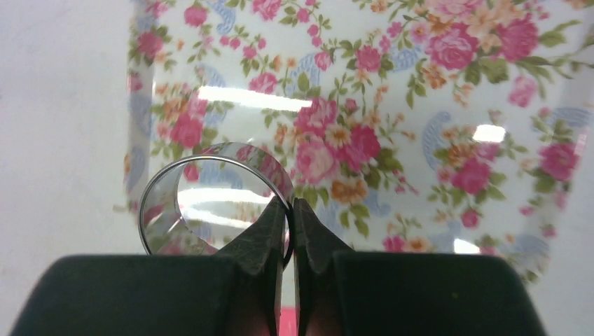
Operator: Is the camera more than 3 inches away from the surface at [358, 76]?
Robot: yes
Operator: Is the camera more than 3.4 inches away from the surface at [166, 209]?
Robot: yes
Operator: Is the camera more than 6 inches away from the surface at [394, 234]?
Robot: yes
